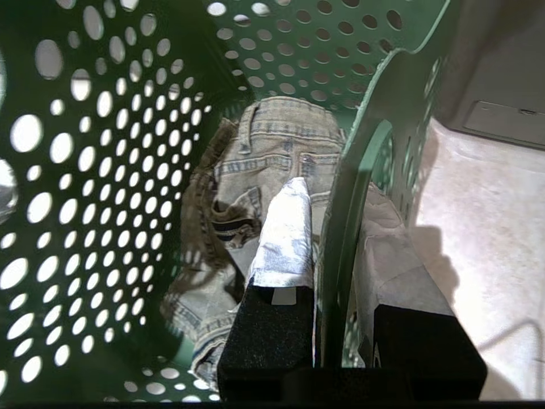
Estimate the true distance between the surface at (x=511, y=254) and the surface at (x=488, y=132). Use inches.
9.3 inches
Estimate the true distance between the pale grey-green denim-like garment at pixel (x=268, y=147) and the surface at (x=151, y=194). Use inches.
4.5 inches
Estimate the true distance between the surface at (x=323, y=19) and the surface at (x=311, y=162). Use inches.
4.8 inches
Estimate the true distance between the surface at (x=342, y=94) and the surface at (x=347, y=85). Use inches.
0.6 inches
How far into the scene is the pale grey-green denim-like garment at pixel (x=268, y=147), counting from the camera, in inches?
13.6 inches
